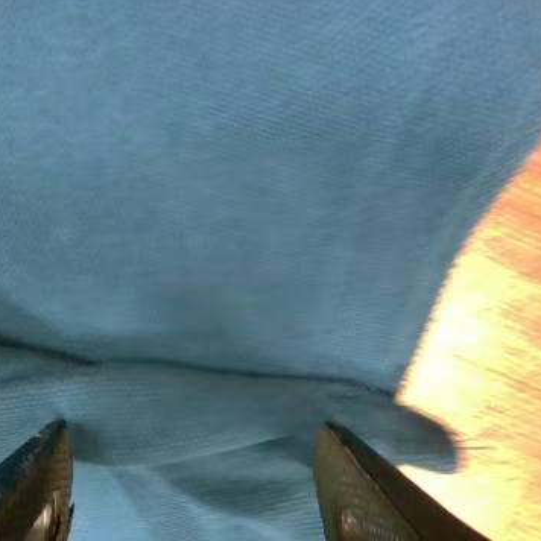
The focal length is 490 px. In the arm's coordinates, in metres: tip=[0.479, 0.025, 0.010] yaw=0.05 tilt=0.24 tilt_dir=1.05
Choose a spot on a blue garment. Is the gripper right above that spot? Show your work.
Blue garment: at (104, 208)
Where the gripper would land: (197, 416)
Offset right in the picture ≈ -0.018 m
Offset up in the picture ≈ 0.044 m
Picture right, in the arm's axes = (cos(yaw), sin(yaw)) = (cos(0.05), sin(0.05)) = (0.999, 0.050)
Picture up, in the arm's axes = (-sin(yaw), cos(yaw)) = (-0.050, 0.999)
Move = offset right × picture right + offset up × picture up = -0.018 × (0.999, 0.050) + 0.044 × (-0.050, 0.999) = (-0.020, 0.043) m
Target = tip + move = (0.479, 0.025) + (-0.020, 0.043) = (0.459, 0.068) m
Distance to move = √((-0.020)² + 0.043²) = 0.047 m
Lined up (within 0.02 m)? 0.047 ≥ 0.02, so no
